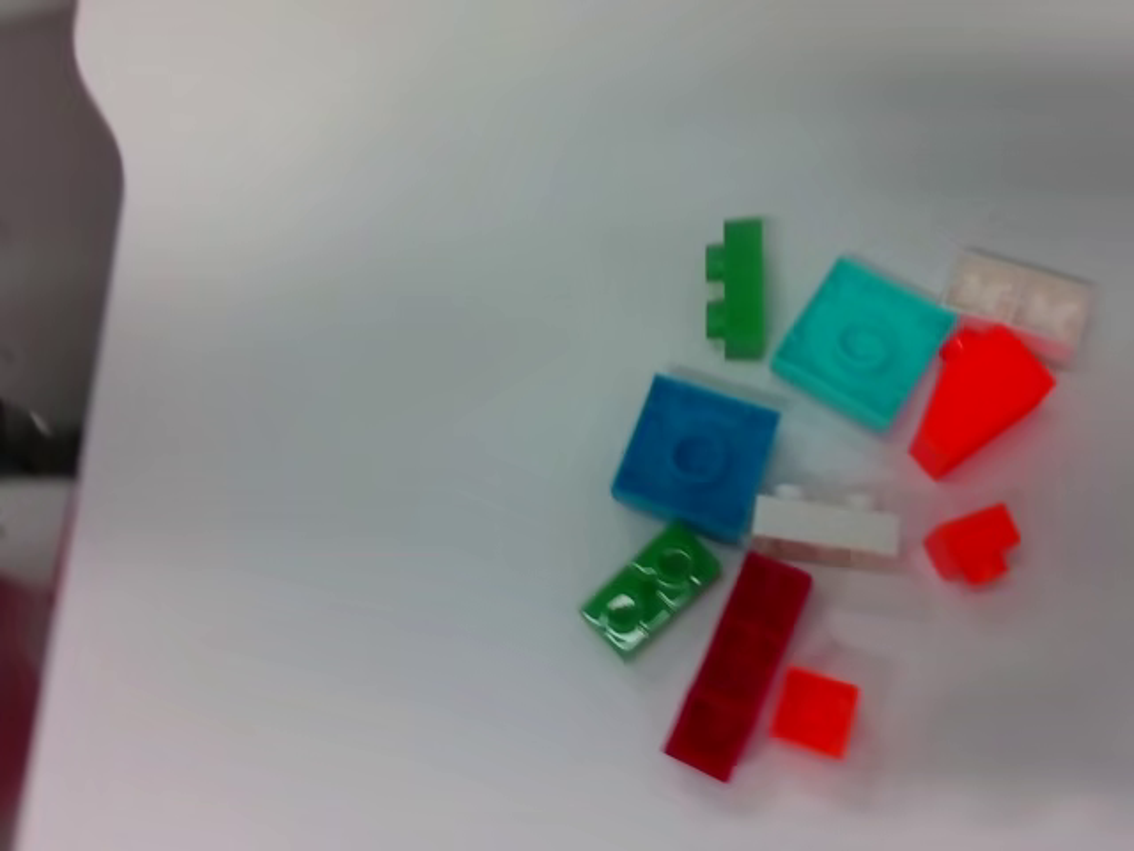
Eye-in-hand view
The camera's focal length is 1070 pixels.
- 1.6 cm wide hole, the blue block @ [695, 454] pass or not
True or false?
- False
